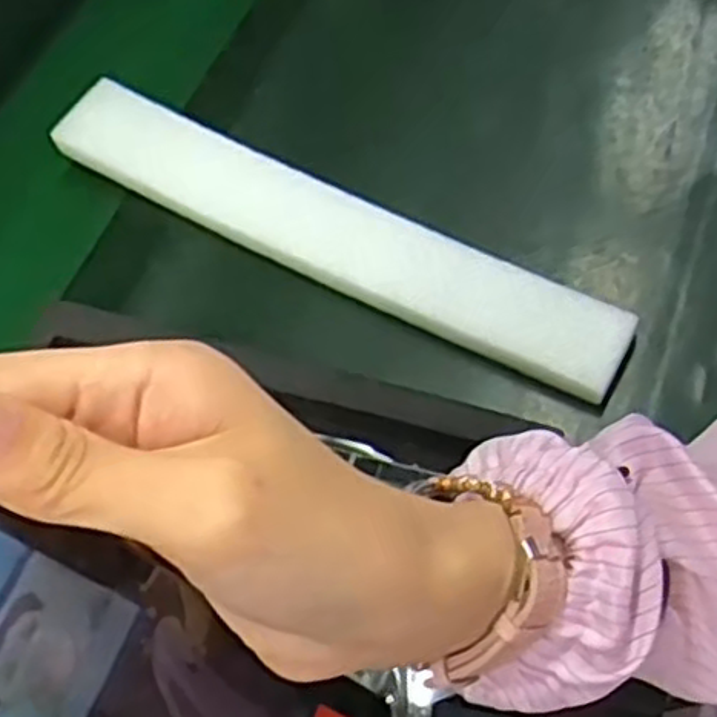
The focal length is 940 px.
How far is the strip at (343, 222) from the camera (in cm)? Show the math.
Endpoints: (63, 113), (622, 364)
True size ≈ 36.4 cm
Apparent size = √((622 - 63)² + (364 - 113)²) = 613 px
Depth = focal length × true size / apparent size = 940 × 36.4 / 613 = 55.8 cm
